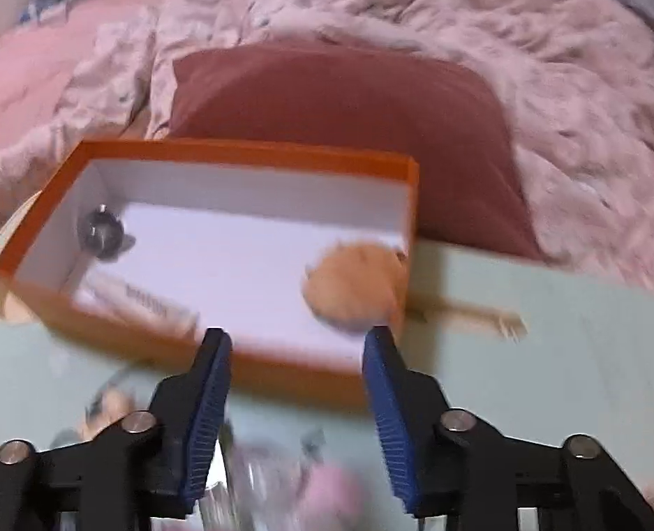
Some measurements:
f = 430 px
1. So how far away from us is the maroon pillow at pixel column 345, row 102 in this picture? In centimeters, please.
28.4
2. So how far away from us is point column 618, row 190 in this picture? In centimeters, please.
40.9
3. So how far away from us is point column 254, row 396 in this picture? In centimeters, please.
22.6
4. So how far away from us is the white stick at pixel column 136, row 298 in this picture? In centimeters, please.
26.8
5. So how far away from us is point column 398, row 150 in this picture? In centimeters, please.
27.4
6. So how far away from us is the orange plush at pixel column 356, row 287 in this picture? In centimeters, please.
22.9
